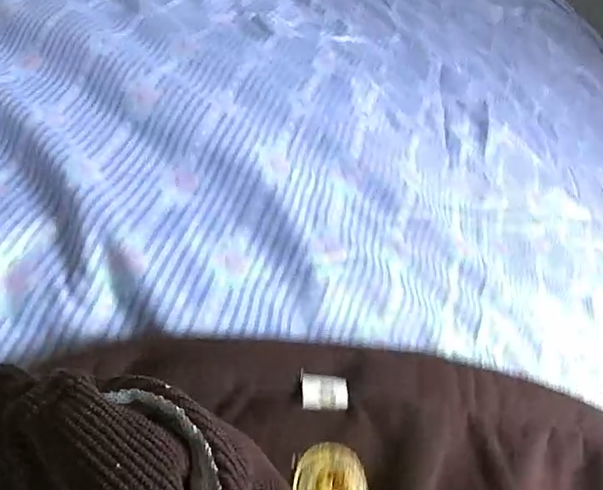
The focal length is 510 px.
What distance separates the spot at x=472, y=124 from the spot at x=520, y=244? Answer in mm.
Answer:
158 mm
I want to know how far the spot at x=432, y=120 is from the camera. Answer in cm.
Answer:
50.0 cm
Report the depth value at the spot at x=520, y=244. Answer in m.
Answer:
0.450 m
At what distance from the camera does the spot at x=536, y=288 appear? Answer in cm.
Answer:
42.4 cm
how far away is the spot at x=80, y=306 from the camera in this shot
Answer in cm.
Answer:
23.8 cm
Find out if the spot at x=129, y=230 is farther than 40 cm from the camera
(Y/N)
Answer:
N
